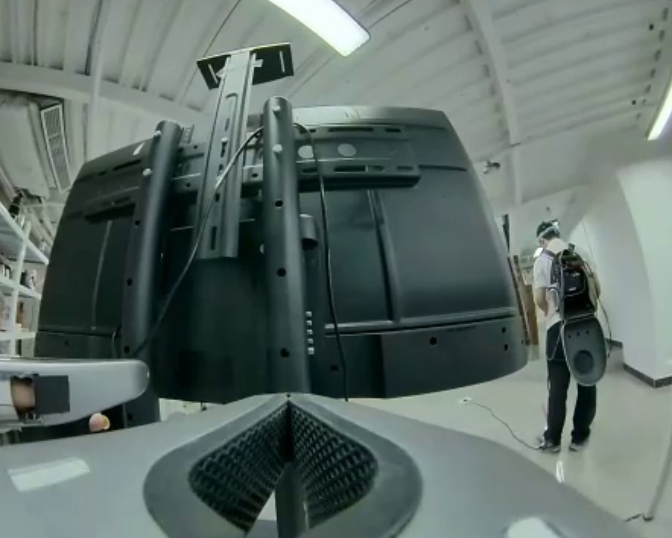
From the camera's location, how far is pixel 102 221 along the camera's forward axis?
1.049 ft

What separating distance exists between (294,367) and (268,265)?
0.121m

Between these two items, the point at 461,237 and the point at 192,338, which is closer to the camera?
the point at 192,338

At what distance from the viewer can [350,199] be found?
44.3 cm

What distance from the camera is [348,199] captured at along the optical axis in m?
0.443

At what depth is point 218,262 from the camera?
1.133 ft

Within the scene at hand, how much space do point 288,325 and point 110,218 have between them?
0.434m

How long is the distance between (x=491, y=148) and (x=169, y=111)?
3231 mm

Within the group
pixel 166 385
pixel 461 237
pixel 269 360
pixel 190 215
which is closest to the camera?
pixel 269 360

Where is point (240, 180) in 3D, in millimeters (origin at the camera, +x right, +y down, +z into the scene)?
(-148, -145, 335)

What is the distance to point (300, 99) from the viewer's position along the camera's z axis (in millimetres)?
1625

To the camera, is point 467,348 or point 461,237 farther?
point 461,237

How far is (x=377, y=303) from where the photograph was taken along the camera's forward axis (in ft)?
1.266

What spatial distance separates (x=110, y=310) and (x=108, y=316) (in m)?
0.013

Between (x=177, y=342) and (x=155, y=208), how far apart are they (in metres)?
0.215

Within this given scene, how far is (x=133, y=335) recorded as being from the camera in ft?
0.719

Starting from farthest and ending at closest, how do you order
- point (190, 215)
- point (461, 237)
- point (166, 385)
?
point (461, 237)
point (190, 215)
point (166, 385)

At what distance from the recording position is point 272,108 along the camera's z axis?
1.065 feet

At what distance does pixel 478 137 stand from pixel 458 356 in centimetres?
277.5

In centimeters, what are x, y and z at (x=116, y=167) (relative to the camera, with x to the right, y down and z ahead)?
(-45.7, -22.8, 33.5)

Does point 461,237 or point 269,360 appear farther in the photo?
point 461,237

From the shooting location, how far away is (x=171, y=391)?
279 millimetres

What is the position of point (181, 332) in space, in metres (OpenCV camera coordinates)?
(-0.242, 0.102, 0.307)
